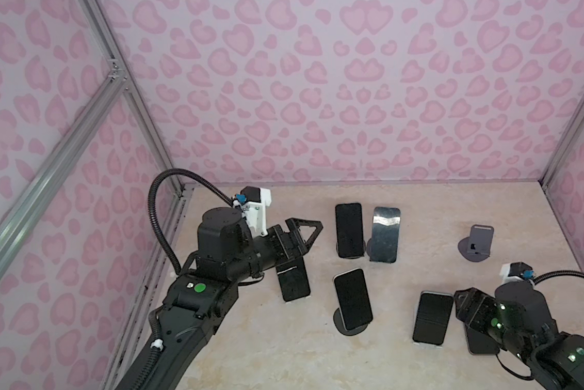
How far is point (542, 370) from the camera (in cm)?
54.2
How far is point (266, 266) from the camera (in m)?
0.65
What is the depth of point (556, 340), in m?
0.59
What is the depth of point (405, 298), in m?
0.98
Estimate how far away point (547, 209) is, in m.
1.18
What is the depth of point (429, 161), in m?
1.21
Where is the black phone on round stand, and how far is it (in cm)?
(351, 287), 83.7 cm
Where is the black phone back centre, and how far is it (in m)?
(349, 218), 0.995 m
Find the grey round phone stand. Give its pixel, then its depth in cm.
(476, 247), 102.7 cm
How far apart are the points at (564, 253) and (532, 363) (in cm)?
62.2
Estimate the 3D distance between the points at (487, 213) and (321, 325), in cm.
60.1
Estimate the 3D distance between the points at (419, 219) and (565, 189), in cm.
47.5
